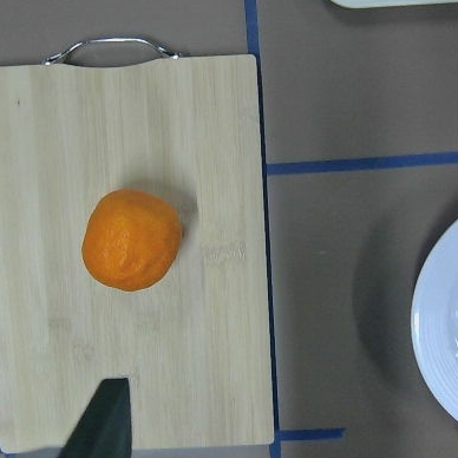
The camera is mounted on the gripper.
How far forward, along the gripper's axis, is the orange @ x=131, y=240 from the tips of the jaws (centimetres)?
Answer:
23 centimetres
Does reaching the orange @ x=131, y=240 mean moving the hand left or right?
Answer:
left
